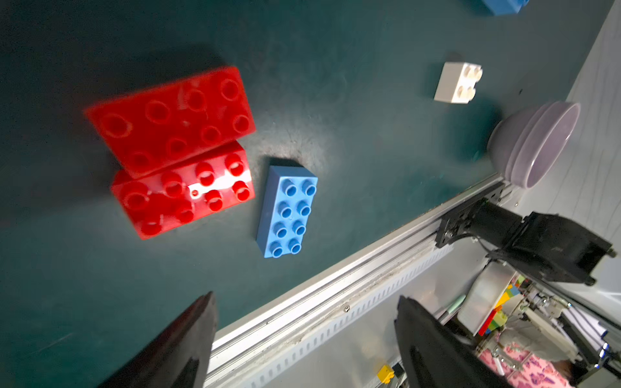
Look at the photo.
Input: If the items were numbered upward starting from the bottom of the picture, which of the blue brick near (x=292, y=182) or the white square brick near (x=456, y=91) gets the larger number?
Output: The white square brick
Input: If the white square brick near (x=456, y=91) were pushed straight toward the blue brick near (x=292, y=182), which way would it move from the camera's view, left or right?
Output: Left
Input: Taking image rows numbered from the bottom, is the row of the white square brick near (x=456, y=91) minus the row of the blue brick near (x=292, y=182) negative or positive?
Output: Positive
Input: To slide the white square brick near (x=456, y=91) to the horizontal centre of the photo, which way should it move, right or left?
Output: Left
